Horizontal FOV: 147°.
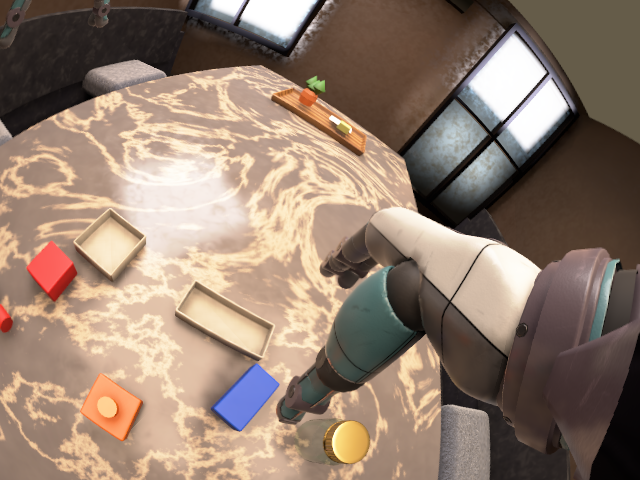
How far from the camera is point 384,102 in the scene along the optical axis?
1919mm

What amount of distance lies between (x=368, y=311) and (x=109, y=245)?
396 mm

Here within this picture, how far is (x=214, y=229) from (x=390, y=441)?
1.679 ft

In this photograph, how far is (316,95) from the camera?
1.06 meters

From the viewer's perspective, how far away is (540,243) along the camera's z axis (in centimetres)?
147.7

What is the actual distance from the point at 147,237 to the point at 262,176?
1.110 feet

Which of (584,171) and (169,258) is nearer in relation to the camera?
(169,258)

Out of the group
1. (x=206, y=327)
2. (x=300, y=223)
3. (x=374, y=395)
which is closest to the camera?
(x=206, y=327)

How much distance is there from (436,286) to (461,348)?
23 mm

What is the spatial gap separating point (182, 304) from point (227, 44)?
8.317ft

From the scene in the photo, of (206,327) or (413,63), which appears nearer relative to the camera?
(206,327)

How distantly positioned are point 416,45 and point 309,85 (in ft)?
4.37

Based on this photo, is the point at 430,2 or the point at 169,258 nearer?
the point at 169,258

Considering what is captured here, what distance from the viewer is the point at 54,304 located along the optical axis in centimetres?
19.0

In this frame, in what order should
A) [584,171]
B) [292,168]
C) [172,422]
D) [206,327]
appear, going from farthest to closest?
[584,171] → [292,168] → [206,327] → [172,422]

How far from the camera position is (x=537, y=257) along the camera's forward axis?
1.46 meters

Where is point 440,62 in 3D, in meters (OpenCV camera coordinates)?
(1.021, -1.504, 1.564)

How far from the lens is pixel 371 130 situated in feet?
6.93

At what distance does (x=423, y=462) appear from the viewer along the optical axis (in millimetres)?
328

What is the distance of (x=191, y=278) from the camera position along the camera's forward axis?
0.35 meters

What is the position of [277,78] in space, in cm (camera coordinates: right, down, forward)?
(-26.5, -100.5, 131.3)

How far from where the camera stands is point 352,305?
0.10 metres

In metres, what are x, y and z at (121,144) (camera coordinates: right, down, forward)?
(-0.445, -0.214, 0.405)
